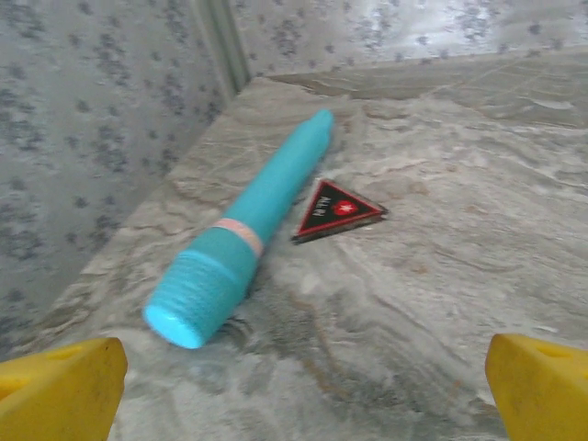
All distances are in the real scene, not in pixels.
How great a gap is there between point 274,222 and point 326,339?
0.276ft

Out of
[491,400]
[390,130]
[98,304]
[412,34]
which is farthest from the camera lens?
[412,34]

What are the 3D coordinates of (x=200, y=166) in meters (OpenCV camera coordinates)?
(-0.096, -0.053, 0.352)

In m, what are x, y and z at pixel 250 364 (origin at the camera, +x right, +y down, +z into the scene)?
(-0.026, 0.076, 0.192)

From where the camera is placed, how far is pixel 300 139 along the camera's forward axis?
0.288m

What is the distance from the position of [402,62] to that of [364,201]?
10.92 inches

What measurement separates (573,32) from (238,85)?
0.407m

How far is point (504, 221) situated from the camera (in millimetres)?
226

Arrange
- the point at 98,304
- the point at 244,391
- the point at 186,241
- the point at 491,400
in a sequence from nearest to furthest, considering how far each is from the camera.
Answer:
1. the point at 491,400
2. the point at 244,391
3. the point at 98,304
4. the point at 186,241

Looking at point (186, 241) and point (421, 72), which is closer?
point (186, 241)

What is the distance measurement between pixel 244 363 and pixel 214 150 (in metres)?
0.238

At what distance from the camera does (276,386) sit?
0.181 m

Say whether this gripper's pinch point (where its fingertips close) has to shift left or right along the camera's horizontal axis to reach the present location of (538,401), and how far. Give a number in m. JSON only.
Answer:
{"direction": "right", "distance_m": 0.049}

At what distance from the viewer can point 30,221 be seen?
0.288 meters

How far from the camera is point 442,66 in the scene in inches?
15.81

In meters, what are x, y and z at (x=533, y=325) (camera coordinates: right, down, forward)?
(0.116, 0.051, 0.176)

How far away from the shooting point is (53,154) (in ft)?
0.991

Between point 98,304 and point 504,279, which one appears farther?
point 98,304

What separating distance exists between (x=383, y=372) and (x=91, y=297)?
20.5 cm

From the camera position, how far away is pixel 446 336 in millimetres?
181

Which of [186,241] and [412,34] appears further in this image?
[412,34]

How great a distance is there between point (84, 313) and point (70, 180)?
13.6 cm

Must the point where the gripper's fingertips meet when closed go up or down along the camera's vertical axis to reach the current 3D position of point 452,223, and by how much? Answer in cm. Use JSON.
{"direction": "up", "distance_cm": 3.3}

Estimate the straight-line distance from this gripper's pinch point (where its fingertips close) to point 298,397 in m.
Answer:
0.096

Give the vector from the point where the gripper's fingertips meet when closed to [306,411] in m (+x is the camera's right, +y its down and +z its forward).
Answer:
(0.002, 0.055, 0.076)

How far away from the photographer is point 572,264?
19.5 centimetres

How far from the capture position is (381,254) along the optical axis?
227 mm
